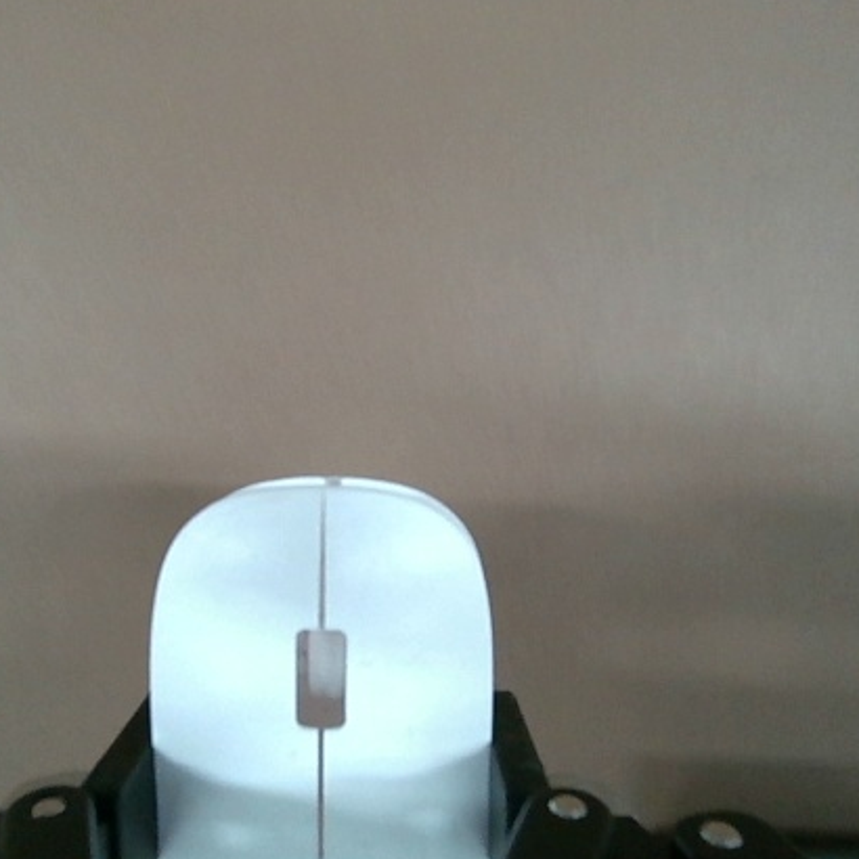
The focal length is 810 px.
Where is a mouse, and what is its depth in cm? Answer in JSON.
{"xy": [321, 612], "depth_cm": 12.8}
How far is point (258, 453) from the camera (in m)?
0.208
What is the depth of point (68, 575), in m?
0.206
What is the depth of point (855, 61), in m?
0.213
